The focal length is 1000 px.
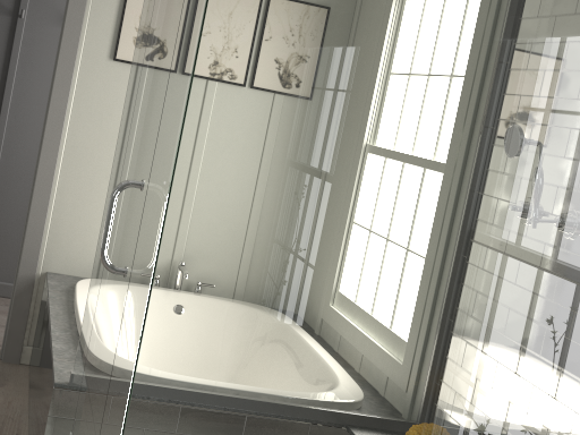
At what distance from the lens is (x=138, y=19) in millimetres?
4647

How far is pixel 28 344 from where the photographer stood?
4.77m

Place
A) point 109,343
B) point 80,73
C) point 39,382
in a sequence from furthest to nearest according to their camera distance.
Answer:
point 80,73, point 39,382, point 109,343

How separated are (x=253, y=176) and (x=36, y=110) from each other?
4210mm

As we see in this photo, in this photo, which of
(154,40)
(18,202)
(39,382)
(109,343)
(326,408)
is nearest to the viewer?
(326,408)

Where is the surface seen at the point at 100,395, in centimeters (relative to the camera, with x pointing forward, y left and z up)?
(238, 45, -43)

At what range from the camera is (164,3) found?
2495 millimetres

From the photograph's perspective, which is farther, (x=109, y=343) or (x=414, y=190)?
(x=109, y=343)

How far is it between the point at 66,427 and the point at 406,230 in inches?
58.5

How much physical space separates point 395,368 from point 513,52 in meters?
0.68

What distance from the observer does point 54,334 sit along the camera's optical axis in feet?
12.1

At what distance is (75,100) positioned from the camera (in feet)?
15.2

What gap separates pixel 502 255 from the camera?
211 cm

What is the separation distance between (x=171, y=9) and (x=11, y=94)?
147 inches

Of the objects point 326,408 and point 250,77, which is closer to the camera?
point 250,77

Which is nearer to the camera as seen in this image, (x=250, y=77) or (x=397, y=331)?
(x=250, y=77)

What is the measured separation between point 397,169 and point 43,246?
3.02m

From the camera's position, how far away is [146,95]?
8.30ft

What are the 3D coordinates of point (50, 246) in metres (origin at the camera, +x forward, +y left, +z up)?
(4.72, 1.15, -0.14)

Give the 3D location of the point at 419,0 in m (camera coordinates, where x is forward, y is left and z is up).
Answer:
(1.98, -0.25, 0.43)

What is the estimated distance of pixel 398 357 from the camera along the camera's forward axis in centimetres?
209

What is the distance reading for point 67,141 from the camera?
15.3 feet

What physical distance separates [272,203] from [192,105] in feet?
0.82
